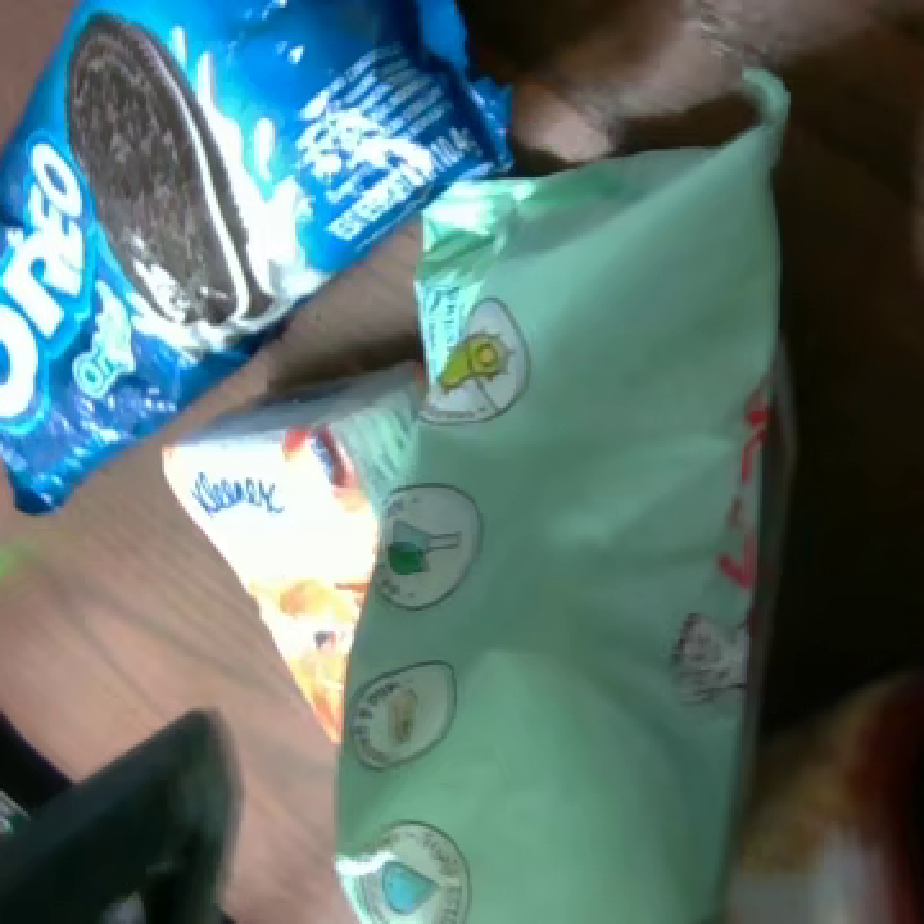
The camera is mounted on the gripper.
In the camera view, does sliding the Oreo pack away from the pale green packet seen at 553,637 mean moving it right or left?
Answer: left
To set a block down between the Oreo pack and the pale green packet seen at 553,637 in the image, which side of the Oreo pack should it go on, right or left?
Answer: right
